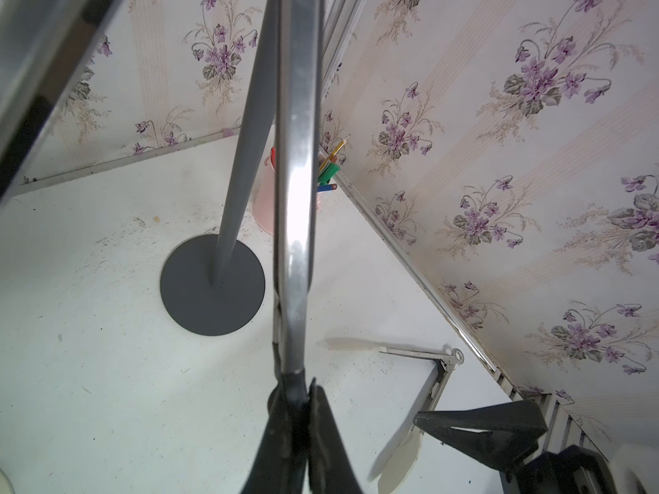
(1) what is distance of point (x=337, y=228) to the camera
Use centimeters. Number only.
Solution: 51.9
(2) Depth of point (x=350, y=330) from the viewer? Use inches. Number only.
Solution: 17.2
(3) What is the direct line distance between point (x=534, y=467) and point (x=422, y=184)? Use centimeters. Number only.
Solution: 44.1
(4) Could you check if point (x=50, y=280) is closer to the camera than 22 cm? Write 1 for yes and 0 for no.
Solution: 0
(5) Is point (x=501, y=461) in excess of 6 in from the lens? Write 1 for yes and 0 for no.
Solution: 1
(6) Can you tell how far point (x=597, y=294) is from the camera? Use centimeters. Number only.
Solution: 45.9
